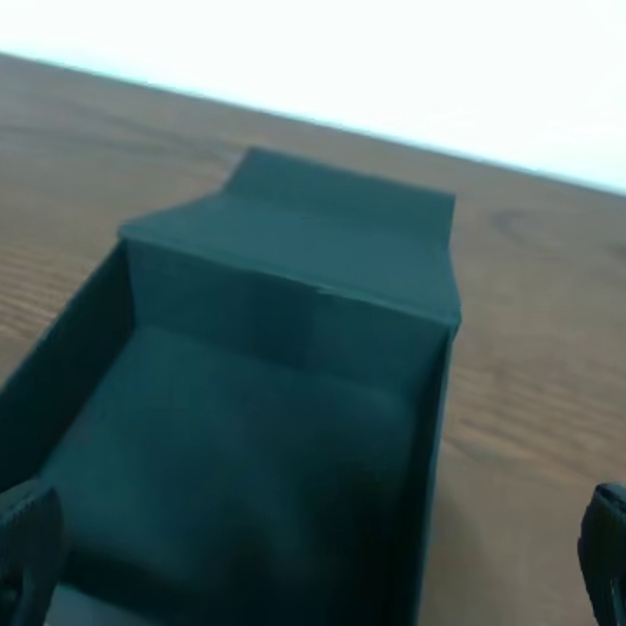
does the gripper need to shift right to line up with the box at (x=216, y=406) Answer: No.
Compute the depth of the box at (x=216, y=406) in camera coordinates. Answer: 34.3 centimetres.
